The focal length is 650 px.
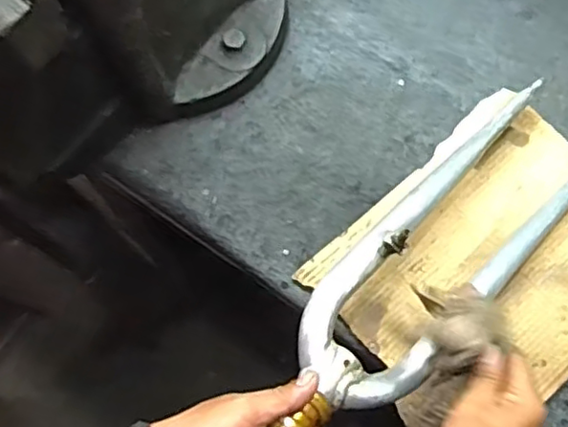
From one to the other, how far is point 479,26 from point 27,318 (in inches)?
47.37

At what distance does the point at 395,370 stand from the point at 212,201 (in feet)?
0.957

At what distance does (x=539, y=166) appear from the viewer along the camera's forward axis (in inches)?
27.09

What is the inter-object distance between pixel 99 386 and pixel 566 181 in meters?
1.255

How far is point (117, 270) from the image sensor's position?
1.601m

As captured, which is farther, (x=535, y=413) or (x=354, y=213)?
(x=354, y=213)

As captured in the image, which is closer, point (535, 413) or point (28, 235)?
point (535, 413)

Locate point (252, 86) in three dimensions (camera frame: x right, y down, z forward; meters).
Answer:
(-0.029, -0.137, 0.773)

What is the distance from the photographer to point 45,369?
155.9 centimetres

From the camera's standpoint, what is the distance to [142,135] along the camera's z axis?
2.484ft

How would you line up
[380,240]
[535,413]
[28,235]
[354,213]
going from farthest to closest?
[28,235], [354,213], [380,240], [535,413]

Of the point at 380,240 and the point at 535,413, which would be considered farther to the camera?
the point at 380,240

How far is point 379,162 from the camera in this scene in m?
0.733

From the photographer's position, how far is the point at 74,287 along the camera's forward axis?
64.18 inches

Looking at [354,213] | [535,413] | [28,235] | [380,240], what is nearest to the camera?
[535,413]

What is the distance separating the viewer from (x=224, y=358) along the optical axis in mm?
1605

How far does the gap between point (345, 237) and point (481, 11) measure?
12.81 inches

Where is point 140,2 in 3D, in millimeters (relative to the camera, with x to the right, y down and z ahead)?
(-117, -174, 616)

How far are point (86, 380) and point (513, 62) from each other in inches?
48.74

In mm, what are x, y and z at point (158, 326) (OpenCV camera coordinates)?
(-296, 281, 1608)

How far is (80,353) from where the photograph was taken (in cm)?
158.0

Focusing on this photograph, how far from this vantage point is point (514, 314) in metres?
0.635

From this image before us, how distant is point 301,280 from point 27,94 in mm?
293
